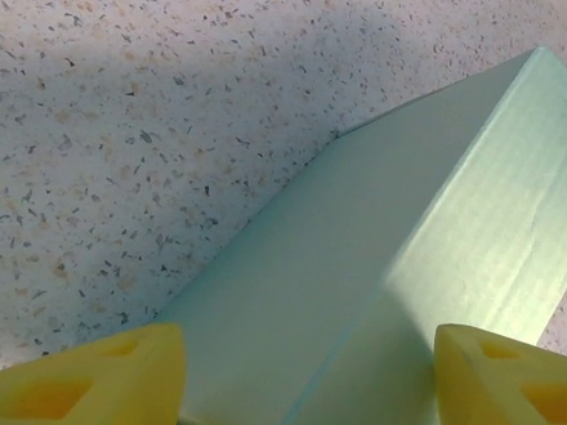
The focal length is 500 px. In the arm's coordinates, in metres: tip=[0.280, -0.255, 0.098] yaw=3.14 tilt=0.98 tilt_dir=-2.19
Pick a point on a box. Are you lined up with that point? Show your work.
Box: pixel (402, 283)
Spot straight below the gripper: (305, 350)
Offset right in the picture ≈ 0.012 m
Offset up in the picture ≈ 0.012 m
Picture right, in the arm's axes = (cos(yaw), sin(yaw)) = (cos(3.14), sin(3.14)) = (-1.000, 0.002)
Picture up, in the arm's axes = (-sin(yaw), cos(yaw)) = (-0.002, -1.000)
Move = offset right × picture right + offset up × picture up = 0.012 × (-1.000, 0.002) + 0.012 × (-0.002, -1.000) = (-0.012, -0.012) m
New position = tip + move = (0.280, -0.255) + (-0.012, -0.012) = (0.268, -0.267) m
Length of the move = √((-0.012)² + (-0.012)²) = 0.017 m
Lined up (within 0.02 m)? 0.017 < 0.02, so yes
